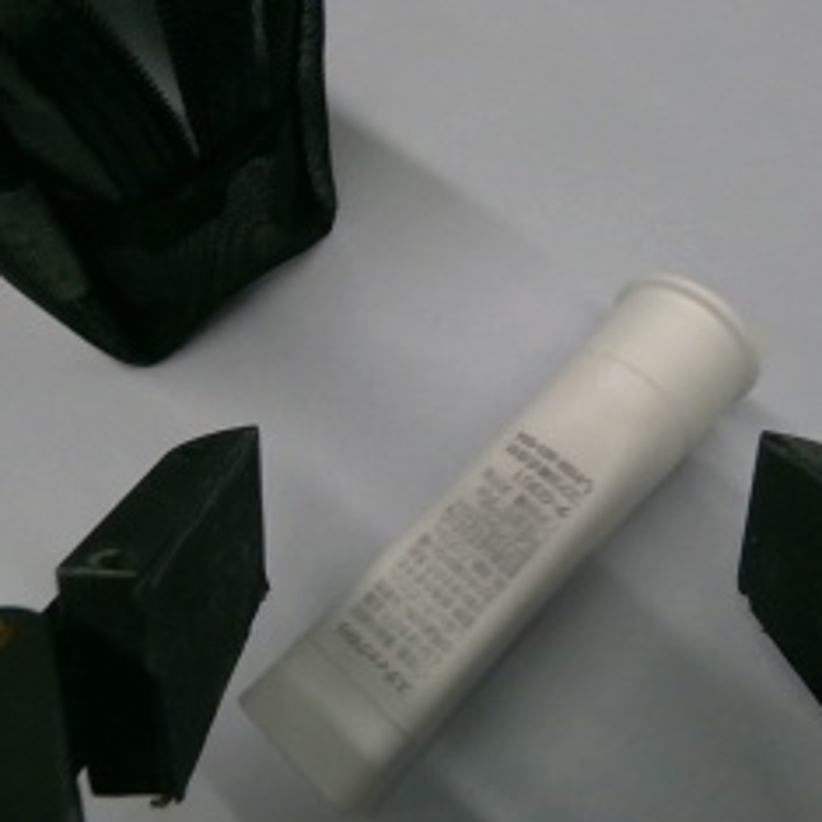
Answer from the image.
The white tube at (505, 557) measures 0.019 m across.
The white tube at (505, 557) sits 0.100 m from the camera.
